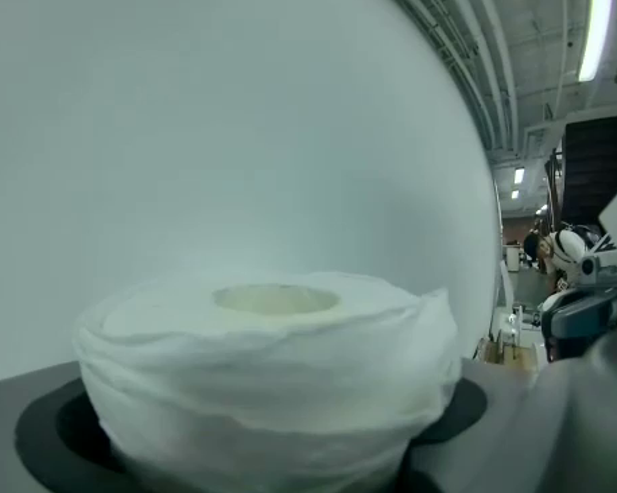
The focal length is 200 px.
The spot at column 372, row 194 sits 18 cm from the camera.
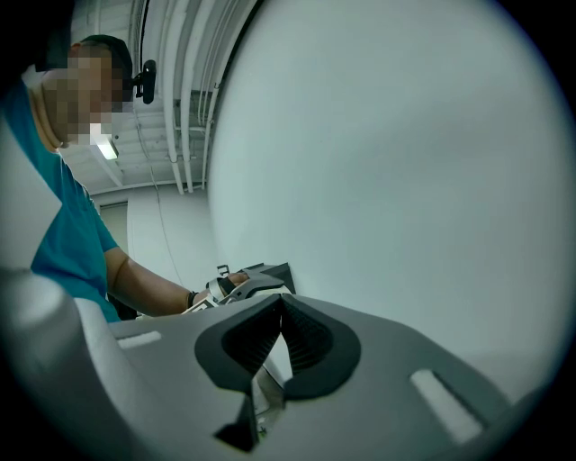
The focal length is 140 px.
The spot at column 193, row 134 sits 139 cm from the camera.
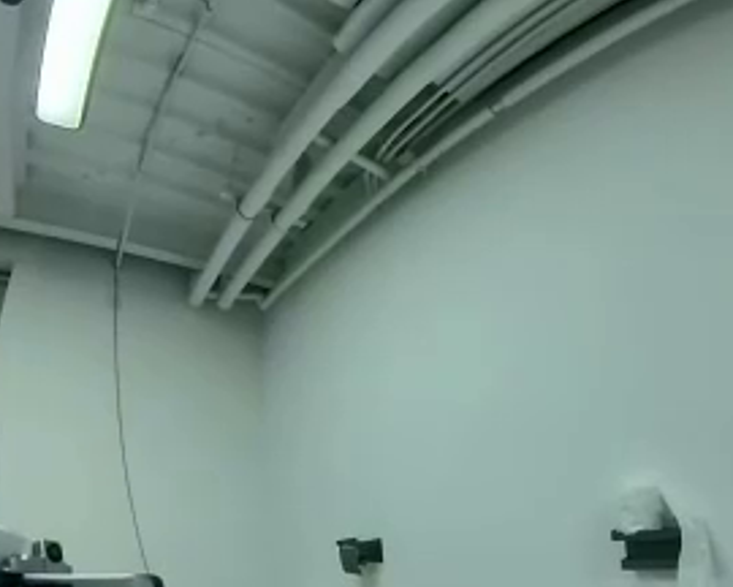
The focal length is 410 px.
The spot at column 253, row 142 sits 215 cm from the camera.
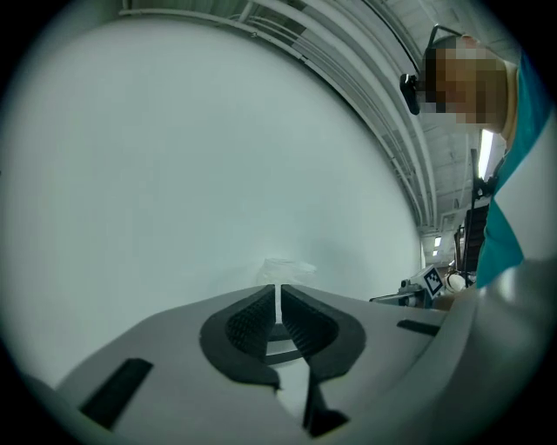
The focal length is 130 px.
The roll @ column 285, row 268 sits 28 cm from the camera.
